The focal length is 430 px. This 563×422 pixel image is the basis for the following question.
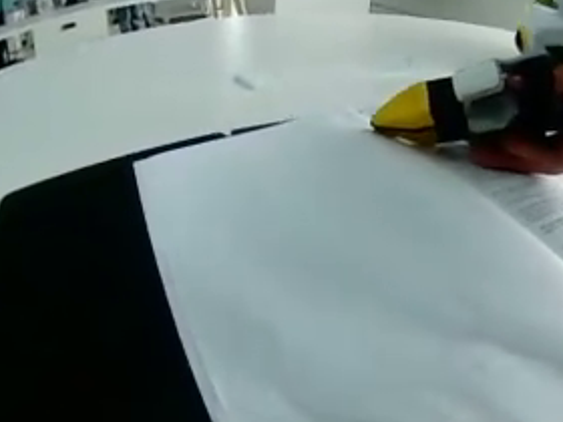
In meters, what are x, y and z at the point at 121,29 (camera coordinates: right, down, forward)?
(-1.686, -1.927, 3.909)

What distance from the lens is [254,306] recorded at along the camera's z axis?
17.7 centimetres

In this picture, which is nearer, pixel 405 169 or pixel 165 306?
pixel 165 306

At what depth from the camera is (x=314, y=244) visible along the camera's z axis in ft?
0.690

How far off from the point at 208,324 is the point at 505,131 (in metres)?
0.214

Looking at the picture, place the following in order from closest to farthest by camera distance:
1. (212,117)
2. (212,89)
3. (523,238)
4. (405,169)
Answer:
(523,238), (405,169), (212,117), (212,89)

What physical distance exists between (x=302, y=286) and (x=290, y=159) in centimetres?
12.2

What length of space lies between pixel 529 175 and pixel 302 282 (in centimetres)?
19.3

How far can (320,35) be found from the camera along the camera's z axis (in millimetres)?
721

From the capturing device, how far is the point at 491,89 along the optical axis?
0.230 meters

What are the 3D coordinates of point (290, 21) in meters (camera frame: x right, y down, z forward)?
(0.006, -0.430, 0.892)

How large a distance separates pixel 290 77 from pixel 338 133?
0.186 m

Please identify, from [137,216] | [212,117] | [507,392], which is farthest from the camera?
[212,117]

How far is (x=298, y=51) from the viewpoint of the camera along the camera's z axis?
0.600 metres

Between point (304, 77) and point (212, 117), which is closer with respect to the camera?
point (212, 117)

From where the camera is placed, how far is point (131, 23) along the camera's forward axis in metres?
3.878

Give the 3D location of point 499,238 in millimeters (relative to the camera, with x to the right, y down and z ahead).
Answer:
(116, 11, 206)

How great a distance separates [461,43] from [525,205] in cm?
70.2

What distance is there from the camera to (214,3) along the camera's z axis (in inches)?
138.41

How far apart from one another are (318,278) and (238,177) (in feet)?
0.346

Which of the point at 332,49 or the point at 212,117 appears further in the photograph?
the point at 332,49

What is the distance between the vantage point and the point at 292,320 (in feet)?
0.558

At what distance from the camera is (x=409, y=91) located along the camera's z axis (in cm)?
27.5
